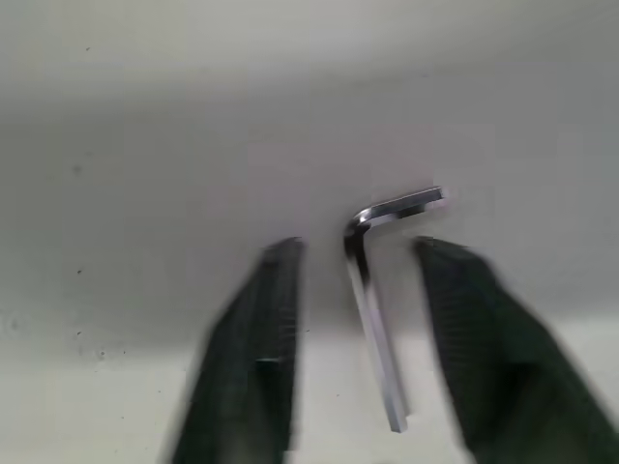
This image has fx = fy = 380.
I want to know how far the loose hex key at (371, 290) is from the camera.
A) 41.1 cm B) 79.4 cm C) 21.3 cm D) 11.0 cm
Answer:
D
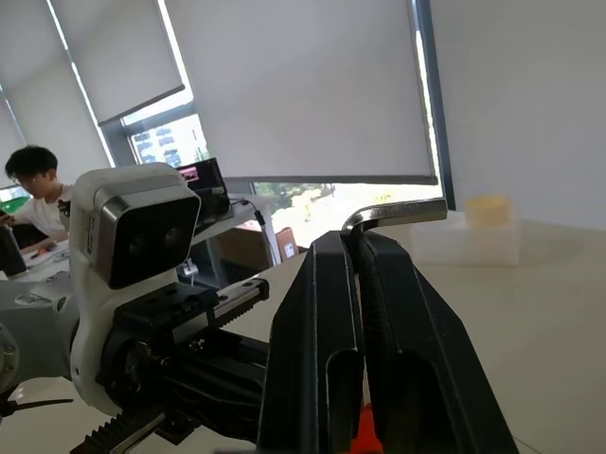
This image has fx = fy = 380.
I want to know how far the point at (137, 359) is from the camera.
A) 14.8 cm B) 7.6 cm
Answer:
A
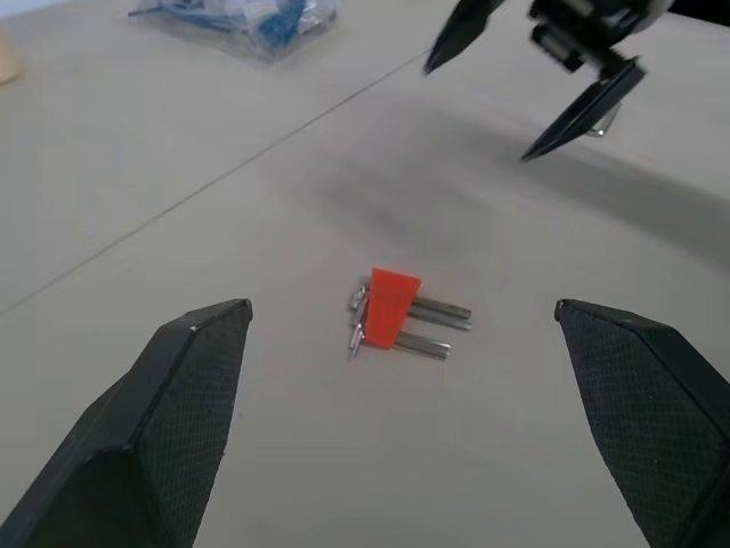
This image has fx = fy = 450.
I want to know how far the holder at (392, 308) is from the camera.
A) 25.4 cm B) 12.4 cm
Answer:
A
